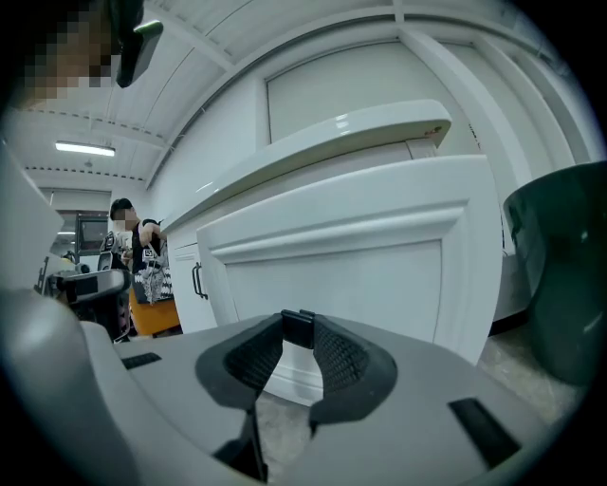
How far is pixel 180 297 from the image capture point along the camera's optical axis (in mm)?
519

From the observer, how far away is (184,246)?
469 mm

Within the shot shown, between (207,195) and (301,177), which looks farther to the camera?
(207,195)

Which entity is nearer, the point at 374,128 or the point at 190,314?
the point at 374,128

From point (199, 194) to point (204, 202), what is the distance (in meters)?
0.031

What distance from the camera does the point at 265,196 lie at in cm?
28.6

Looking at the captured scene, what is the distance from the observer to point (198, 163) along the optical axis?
4.059ft

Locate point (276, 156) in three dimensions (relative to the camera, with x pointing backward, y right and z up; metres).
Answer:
(-0.225, -0.043, 0.153)

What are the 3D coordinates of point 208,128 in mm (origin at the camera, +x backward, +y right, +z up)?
(-1215, -1077, 1332)

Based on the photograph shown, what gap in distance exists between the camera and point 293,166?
0.244 metres

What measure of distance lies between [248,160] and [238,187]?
0.219 ft

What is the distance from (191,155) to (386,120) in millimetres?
2128

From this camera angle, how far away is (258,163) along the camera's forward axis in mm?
242

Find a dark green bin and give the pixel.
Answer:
[559, 276]

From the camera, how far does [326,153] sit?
21.4 cm

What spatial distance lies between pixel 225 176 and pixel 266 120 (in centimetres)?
126.9

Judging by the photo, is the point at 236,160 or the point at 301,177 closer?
the point at 301,177

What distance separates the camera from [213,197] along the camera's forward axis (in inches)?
12.79
